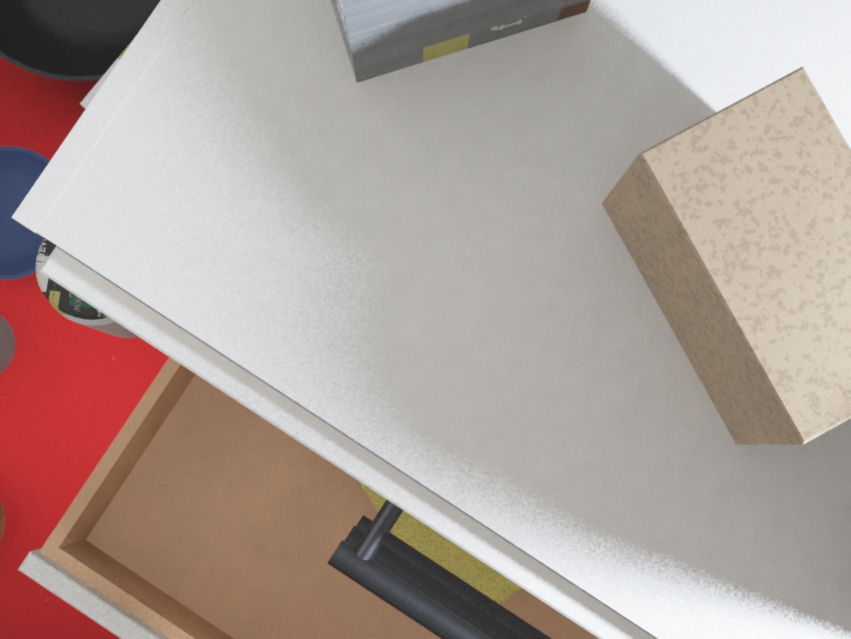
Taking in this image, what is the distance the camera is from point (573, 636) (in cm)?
79.5

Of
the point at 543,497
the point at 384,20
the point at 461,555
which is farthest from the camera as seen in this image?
the point at 461,555

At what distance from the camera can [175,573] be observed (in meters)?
0.80

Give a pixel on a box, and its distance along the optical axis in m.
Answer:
[753,257], 0.381 m

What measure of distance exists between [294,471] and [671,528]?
39.0 cm

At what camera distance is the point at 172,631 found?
0.74m

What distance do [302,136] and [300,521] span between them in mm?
387

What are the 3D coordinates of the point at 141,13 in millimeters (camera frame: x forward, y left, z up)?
(933, 208, 223)

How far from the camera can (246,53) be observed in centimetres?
47.1

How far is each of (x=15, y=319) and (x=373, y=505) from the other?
307 millimetres

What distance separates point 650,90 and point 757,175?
0.10 m

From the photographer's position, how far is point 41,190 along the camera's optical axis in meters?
0.47

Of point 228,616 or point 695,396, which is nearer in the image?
point 695,396

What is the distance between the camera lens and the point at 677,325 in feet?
1.47

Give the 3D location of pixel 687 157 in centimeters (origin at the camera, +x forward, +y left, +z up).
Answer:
(38.4, -7.9, 4.9)

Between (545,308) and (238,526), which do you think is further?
(238,526)

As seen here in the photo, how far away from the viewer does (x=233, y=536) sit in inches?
31.50

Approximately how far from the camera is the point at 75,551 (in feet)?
2.48
